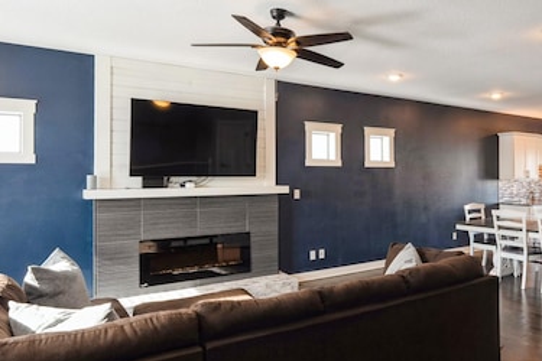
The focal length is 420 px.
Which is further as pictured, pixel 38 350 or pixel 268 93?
pixel 268 93

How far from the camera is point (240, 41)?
4.07 meters

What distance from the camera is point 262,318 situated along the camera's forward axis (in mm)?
1946

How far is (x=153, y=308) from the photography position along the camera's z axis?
3333 millimetres

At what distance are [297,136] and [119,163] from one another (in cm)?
224

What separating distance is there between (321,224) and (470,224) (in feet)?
7.01

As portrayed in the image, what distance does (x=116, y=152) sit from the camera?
4.82 m

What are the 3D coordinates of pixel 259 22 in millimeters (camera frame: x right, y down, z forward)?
(-75, -1296, 3474)

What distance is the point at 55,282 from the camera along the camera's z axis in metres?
2.84

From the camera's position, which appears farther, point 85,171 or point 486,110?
point 486,110

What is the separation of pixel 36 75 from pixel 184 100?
55.3 inches

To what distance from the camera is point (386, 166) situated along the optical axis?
21.5ft

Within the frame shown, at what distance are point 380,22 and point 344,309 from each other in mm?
2410

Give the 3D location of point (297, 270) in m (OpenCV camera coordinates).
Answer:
(0.39, 1.23, 5.83)

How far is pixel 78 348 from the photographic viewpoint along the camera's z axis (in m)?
1.67

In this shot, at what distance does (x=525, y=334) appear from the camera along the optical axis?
3518 mm

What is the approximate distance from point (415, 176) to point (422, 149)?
50 cm

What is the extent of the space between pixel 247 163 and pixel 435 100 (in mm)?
3635

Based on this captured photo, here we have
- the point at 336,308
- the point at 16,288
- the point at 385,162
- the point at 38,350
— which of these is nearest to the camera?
the point at 38,350

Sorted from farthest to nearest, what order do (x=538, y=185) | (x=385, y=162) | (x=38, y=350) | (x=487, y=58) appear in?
1. (x=538, y=185)
2. (x=385, y=162)
3. (x=487, y=58)
4. (x=38, y=350)

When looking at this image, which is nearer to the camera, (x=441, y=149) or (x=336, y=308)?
(x=336, y=308)

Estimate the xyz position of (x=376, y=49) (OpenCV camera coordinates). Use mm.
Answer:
(1090, -1340, 4171)

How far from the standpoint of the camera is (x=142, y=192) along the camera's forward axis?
185 inches
